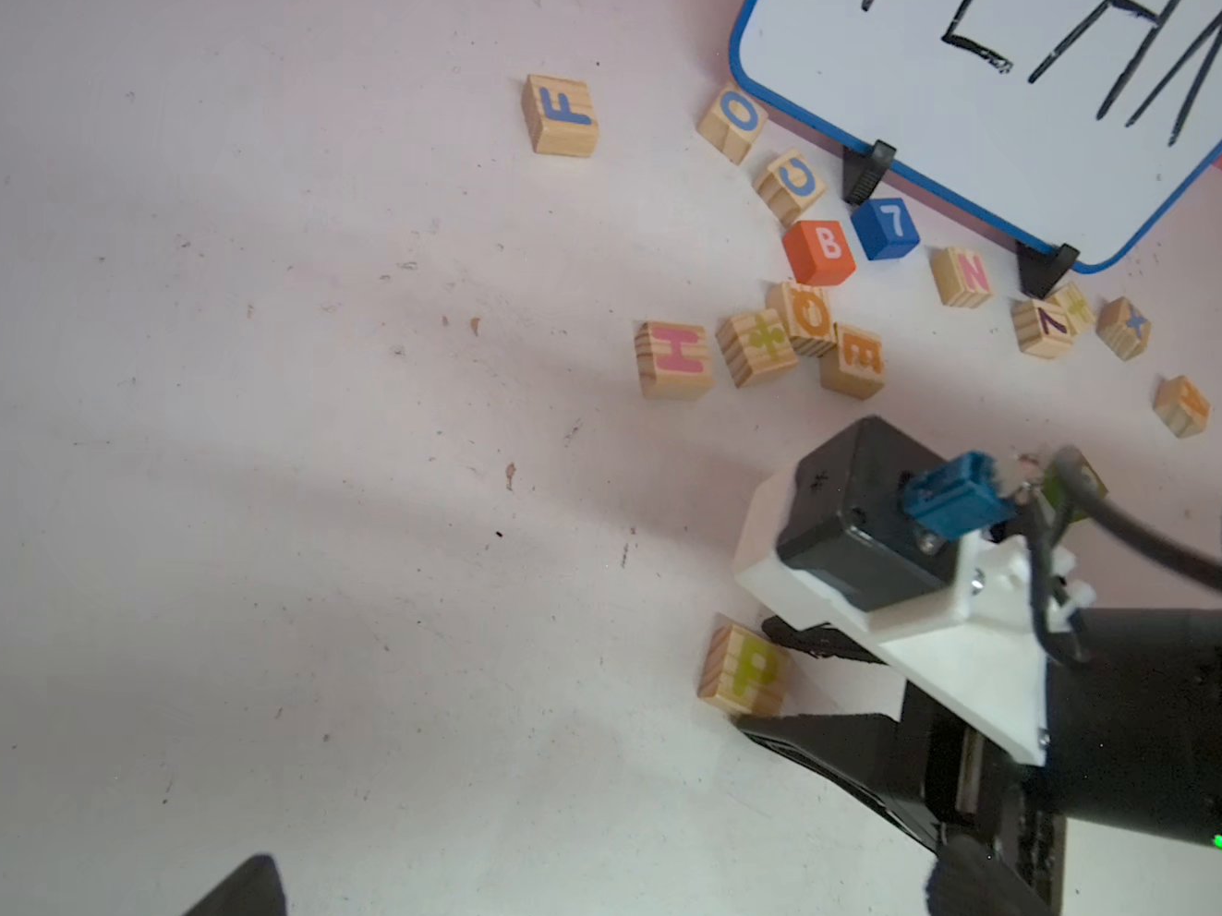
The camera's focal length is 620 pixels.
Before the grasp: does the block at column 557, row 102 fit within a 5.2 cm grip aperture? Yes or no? yes
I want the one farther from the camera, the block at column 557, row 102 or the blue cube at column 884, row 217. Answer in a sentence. Of the two, the block at column 557, row 102 and the blue cube at column 884, row 217, the farther is the blue cube.
